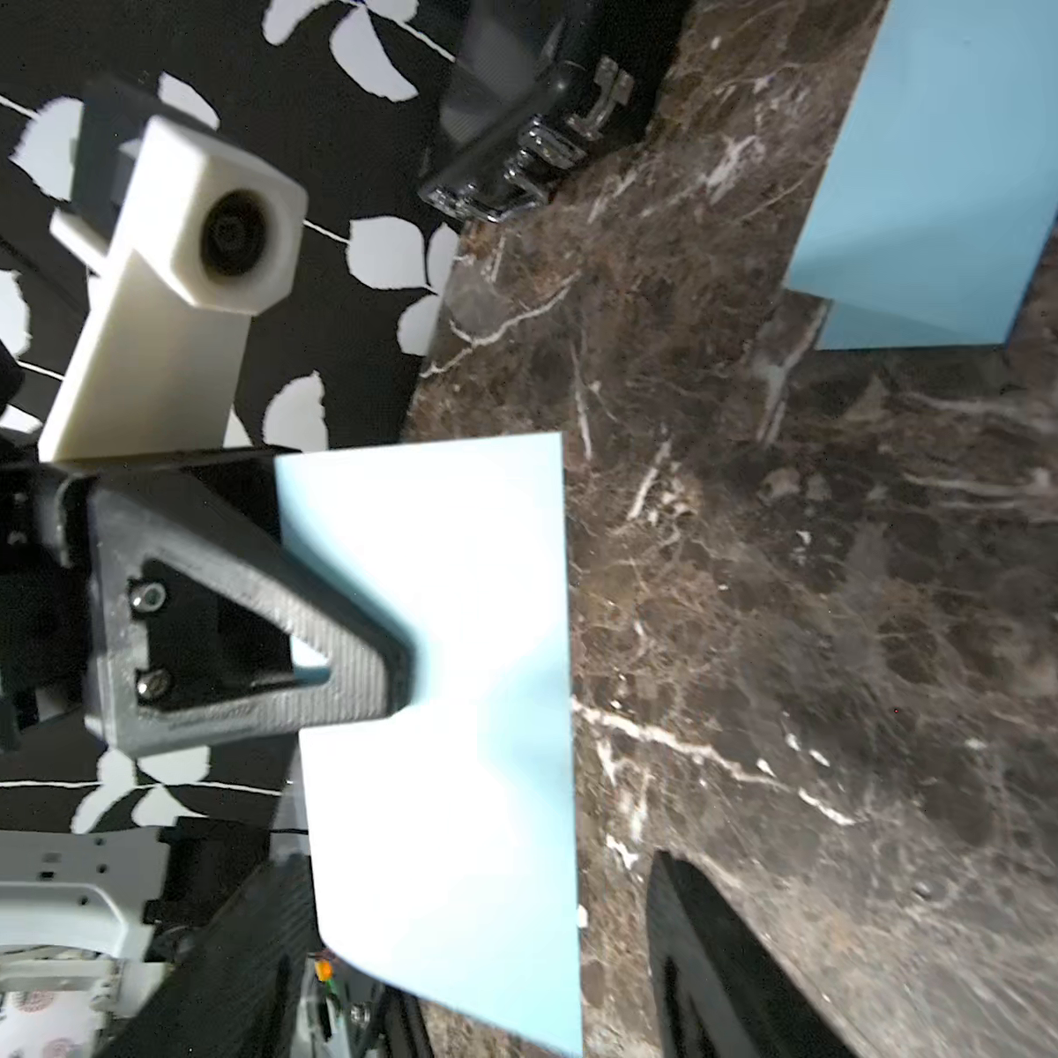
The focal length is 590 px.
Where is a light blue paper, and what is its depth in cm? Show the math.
Pixel: (438, 791)
Edge pixels: (418, 445), (443, 1004)
Span in pixels = √((443 − 418)² + (1004 − 445)²) = 560 px
True span ≈ 10.7 cm
Distance from the camera = focal length × true span ÷ span in pixels = 590 × 10.7 ÷ 560 = 11.3 cm
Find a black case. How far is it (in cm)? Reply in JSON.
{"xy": [562, 68], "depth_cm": 32.7}
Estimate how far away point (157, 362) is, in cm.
14.0
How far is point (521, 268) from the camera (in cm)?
47.0
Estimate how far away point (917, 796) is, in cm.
16.0
